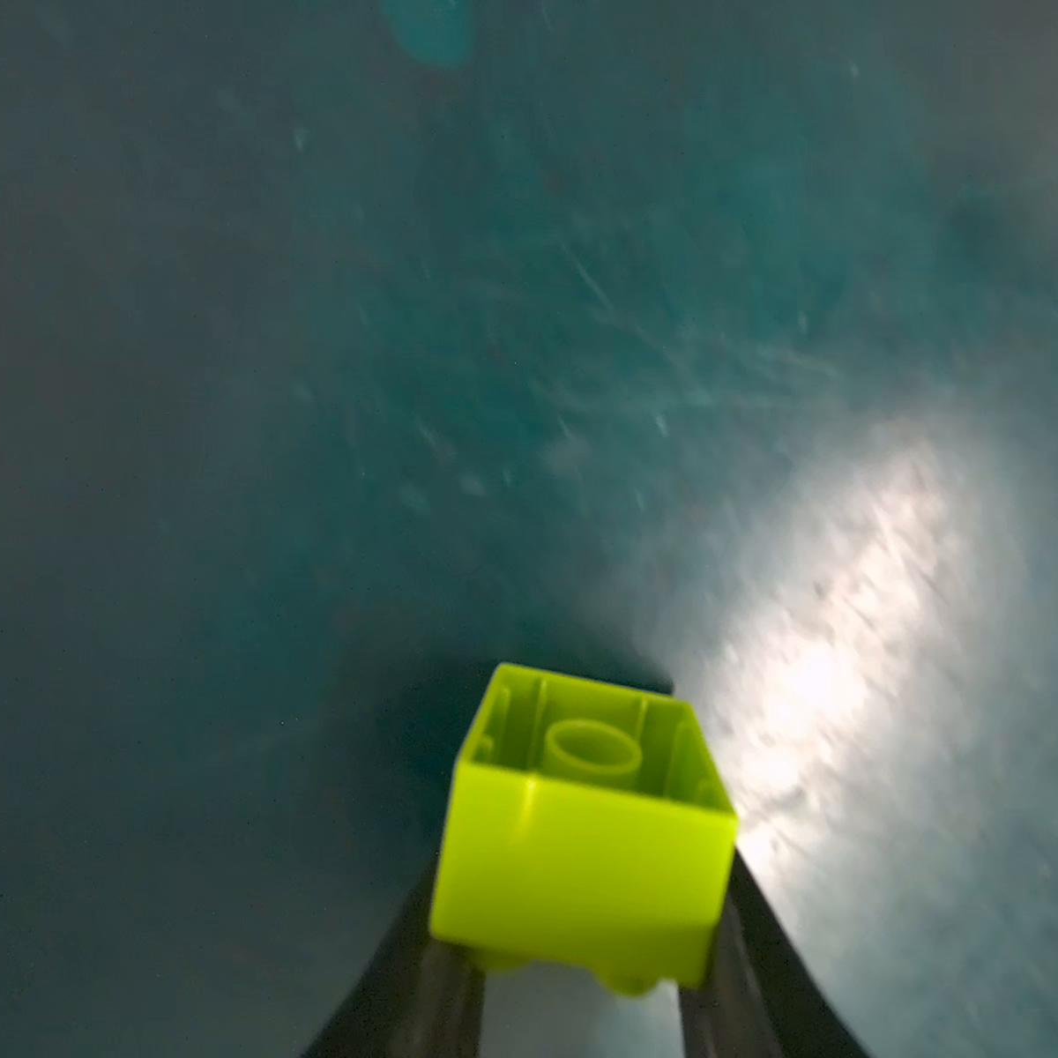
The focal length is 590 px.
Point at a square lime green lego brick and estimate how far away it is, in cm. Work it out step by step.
Position in the image: (591, 813)
Endpoints: (449, 805), (731, 861)
Apparent size = √((731 − 449)² + (861 − 805)²) = 288 px
Real size ≈ 3.1 cm
Distance from the camera = focal length × real size ÷ apparent size = 590 × 3.1 ÷ 288 = 6.4 cm
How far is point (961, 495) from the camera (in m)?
0.097
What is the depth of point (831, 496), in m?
0.094
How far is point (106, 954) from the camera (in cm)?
8.8
